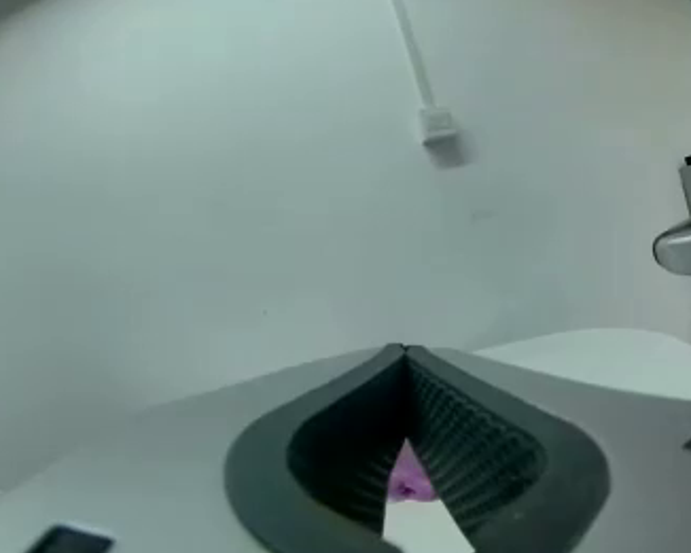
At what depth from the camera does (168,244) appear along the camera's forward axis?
2.472ft

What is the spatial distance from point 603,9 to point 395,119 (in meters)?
1.091

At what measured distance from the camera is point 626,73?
0.748m

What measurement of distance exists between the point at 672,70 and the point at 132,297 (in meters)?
2.131

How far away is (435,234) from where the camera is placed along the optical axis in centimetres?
77.0

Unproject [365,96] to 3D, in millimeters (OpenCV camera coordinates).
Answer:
(43, -464, 740)

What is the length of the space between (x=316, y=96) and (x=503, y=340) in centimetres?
80.6

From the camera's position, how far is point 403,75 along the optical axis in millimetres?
737

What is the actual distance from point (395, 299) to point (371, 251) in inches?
5.14

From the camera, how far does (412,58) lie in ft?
2.406

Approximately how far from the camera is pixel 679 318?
0.819 meters

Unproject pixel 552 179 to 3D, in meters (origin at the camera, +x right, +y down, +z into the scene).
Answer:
(0.592, -0.258, 0.769)

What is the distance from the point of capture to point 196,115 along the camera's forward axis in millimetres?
732

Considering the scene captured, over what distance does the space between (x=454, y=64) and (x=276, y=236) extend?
68.7cm

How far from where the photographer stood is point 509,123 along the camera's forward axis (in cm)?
75.4

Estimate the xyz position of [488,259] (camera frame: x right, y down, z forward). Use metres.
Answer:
(0.366, -0.033, 0.778)

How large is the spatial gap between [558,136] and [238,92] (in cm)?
93.4

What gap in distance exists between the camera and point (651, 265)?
80.0cm
